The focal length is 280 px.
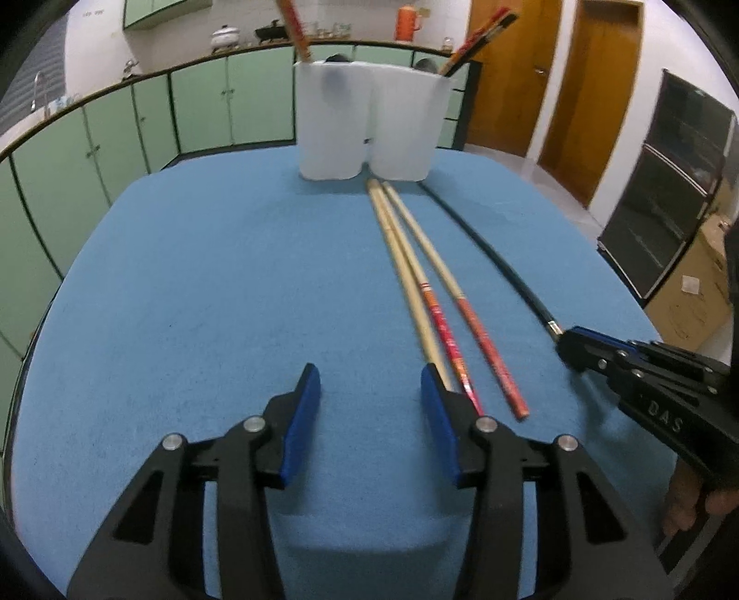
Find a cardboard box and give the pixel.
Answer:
(693, 296)

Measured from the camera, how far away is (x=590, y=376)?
14.7 centimetres

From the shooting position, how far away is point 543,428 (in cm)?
12.4

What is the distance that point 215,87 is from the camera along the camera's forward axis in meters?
1.309

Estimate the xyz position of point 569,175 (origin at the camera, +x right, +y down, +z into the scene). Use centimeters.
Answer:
(187.9, -121.4, 200.3)

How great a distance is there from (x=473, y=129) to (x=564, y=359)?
109.61 inches

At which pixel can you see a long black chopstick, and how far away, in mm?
(490, 252), 218 mm

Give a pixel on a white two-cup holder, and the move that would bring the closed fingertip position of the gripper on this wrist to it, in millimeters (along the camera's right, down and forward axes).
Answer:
(370, 120), offset (-1, -215, 108)

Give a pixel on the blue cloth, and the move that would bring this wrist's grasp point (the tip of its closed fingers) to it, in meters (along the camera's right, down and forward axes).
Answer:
(208, 277), offset (-0.113, -0.053, 0.045)

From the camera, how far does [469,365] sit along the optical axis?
0.149 metres

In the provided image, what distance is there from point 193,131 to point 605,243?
287.7 cm

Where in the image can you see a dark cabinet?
[670, 185]

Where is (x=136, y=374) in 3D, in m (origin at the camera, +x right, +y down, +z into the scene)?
(-0.139, 0.041, 0.121)

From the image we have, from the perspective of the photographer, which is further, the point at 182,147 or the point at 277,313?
the point at 182,147

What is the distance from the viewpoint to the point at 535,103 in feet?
6.266

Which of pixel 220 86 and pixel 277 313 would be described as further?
pixel 220 86

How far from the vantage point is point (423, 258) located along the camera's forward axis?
206 millimetres

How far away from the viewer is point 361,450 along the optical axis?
115 mm

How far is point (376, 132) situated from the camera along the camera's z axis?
9.99 inches

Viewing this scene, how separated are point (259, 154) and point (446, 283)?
0.310m

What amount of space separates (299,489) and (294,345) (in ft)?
0.248

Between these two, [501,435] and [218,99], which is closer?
[501,435]
